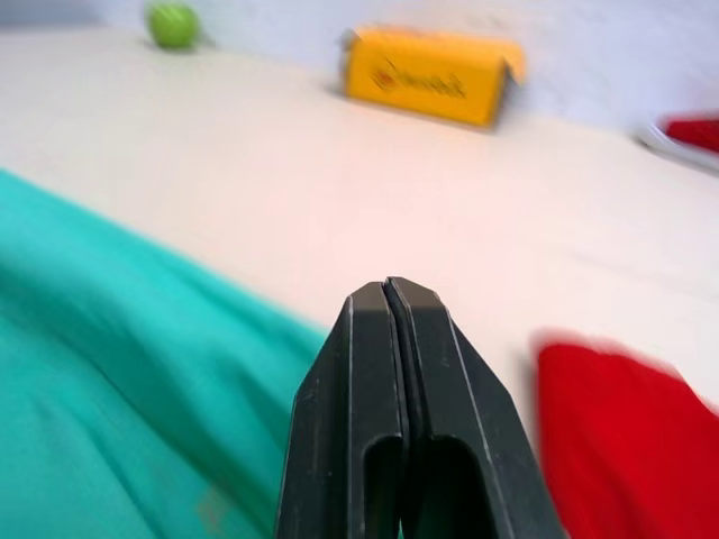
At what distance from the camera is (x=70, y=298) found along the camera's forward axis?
15.7 centimetres

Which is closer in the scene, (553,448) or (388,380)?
(388,380)

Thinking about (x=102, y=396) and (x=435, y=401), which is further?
(x=102, y=396)

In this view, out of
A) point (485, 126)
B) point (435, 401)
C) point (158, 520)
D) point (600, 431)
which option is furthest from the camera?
point (485, 126)

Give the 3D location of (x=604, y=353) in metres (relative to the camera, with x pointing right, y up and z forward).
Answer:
(0.111, -0.040, 0.197)

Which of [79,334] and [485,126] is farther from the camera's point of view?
[485,126]

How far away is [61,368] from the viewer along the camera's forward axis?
15.8cm

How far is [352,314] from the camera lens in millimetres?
76

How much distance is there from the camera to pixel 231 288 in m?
0.173

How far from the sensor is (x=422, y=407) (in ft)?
0.197

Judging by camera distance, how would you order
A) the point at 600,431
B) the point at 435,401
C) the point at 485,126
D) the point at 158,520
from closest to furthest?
1. the point at 435,401
2. the point at 158,520
3. the point at 600,431
4. the point at 485,126

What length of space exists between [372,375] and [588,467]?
0.136 m

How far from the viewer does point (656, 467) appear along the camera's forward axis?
0.518ft

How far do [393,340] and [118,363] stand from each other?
0.118 m

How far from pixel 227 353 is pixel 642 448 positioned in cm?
15.5

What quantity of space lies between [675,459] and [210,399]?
167 millimetres

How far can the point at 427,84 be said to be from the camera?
525 millimetres

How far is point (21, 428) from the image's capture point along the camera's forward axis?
5.55 inches

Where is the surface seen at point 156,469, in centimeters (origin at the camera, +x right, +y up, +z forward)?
(-6.2, -6.4, 13.6)

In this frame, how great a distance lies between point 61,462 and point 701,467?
21.7 cm

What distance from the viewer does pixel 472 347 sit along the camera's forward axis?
0.072 metres

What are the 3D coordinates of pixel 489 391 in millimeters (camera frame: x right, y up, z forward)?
(19, -19, 64)

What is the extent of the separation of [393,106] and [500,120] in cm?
15.1
